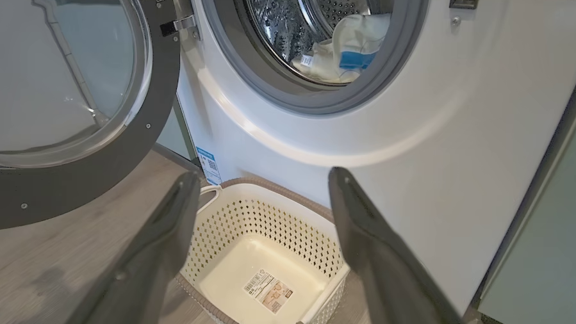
the surface at (405, 205) depth = 42 cm.
viewer distance to the surface at (537, 156) = 29 cm.
the surface at (356, 147) range from camera = 43 cm.
